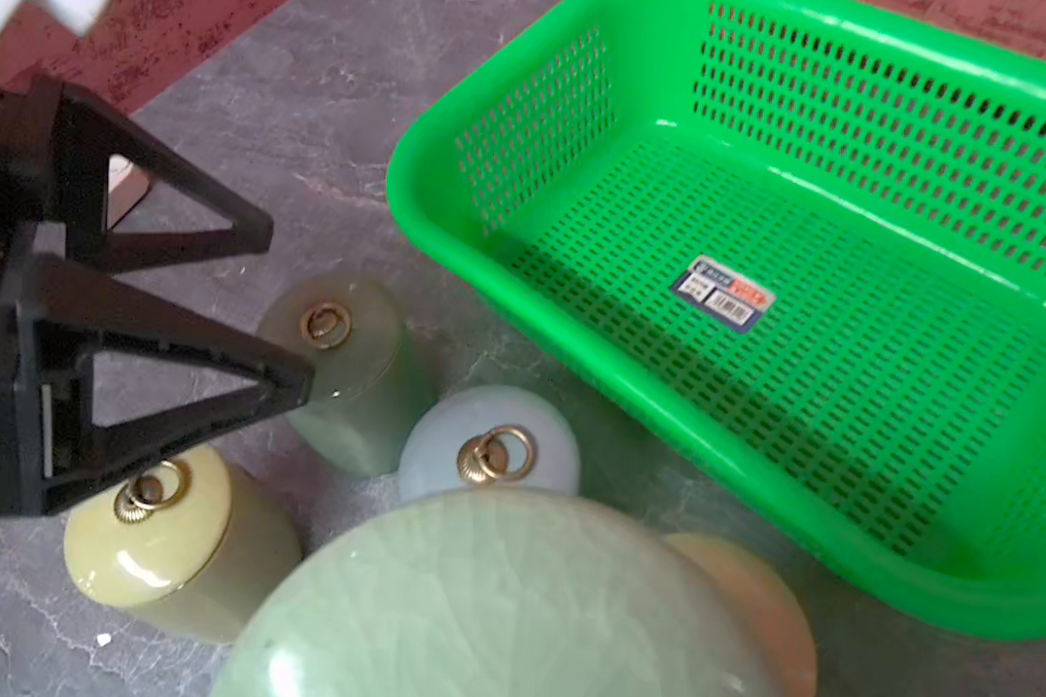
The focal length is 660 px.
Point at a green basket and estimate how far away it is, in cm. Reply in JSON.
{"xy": [1038, 263], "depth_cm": 36.0}
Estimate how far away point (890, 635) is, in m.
0.305
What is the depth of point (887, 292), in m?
0.386
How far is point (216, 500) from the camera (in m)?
0.298
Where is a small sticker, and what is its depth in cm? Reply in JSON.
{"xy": [714, 288], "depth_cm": 40.7}
